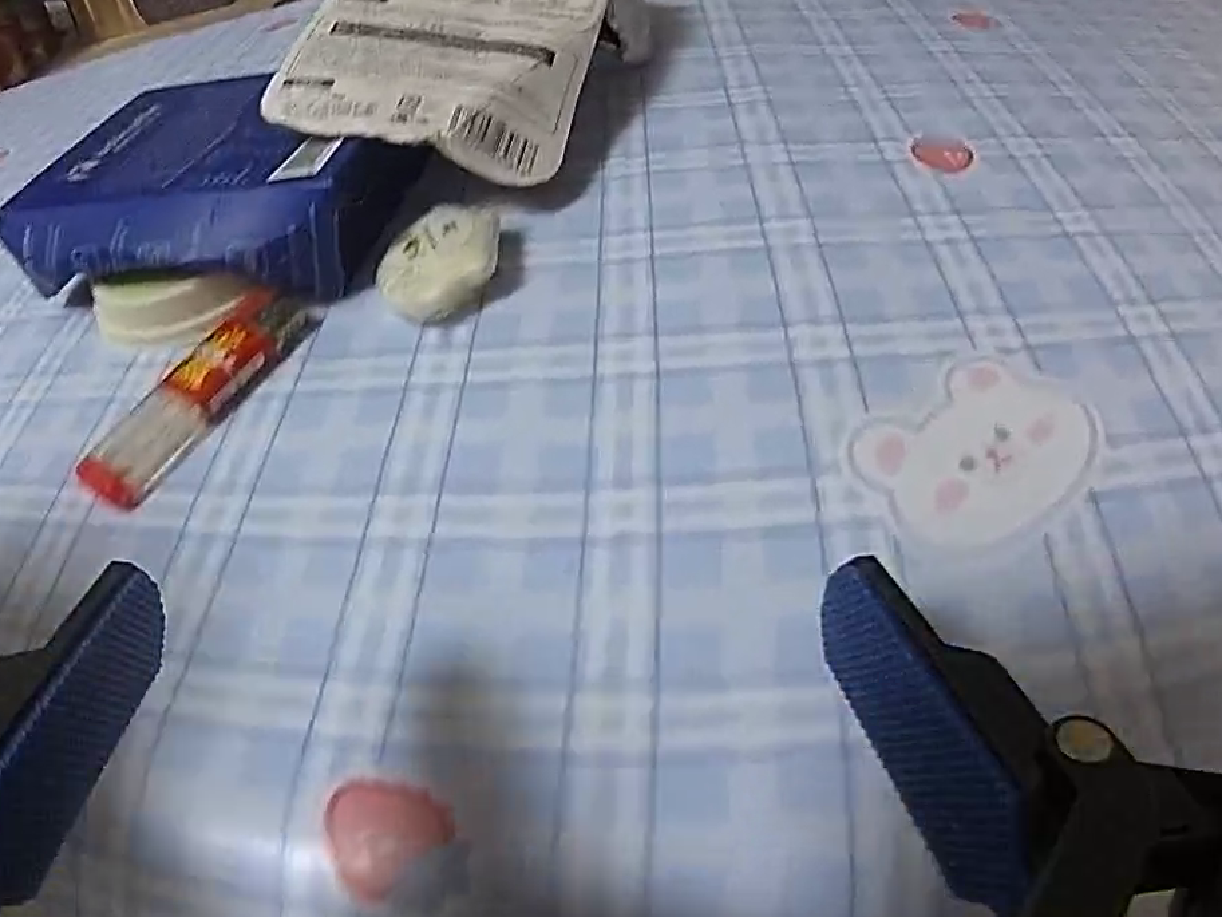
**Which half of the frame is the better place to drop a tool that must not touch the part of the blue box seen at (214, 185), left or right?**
Right

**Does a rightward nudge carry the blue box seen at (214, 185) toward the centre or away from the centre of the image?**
Toward the centre

